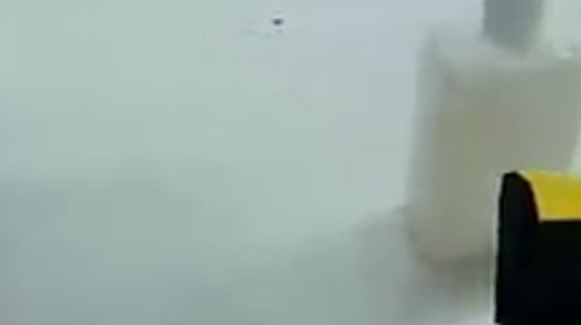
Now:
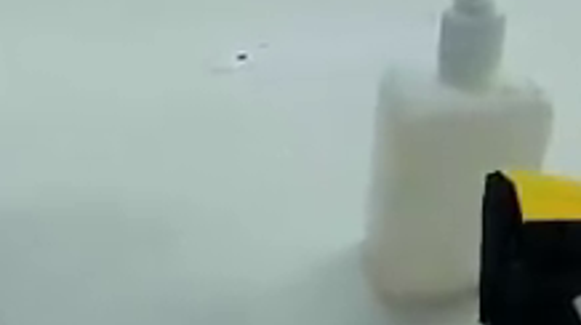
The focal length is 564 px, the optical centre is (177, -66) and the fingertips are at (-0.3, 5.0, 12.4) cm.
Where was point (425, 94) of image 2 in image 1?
[468, 54]
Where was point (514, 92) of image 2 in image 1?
[557, 52]
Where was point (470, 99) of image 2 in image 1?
[513, 59]
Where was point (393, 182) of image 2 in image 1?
[435, 144]
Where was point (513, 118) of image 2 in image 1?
[555, 77]
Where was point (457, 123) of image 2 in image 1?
[500, 84]
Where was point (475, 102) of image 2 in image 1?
[518, 62]
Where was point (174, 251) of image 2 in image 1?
[202, 220]
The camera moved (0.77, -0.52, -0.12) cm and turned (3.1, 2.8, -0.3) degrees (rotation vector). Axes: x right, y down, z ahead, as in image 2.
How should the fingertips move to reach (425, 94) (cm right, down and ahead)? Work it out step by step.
In image 1: (468, 54)
Lens distortion: too large to triangulate
Depth by eye ≈ 22.4 cm
Right of the camera ≈ 10.9 cm
Down from the camera ≈ 7.1 cm
From the fingertips = (right, down, depth) − fingertips = (10.9, 7.1, 22.4) − (-0.3, 5.0, 12.4) = (11.2, 2.1, 10.0) cm
Between the fingers? no
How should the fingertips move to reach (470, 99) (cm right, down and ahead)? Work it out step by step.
In image 1: (513, 59)
Lens distortion: too large to triangulate
Depth by eye ≈ 21.4 cm
Right of the camera ≈ 12.7 cm
Down from the camera ≈ 7.2 cm
From the fingertips = (right, down, depth) − fingertips = (12.7, 7.2, 21.4) − (-0.3, 5.0, 12.4) = (13.0, 2.2, 9.0) cm
Between the fingers? no
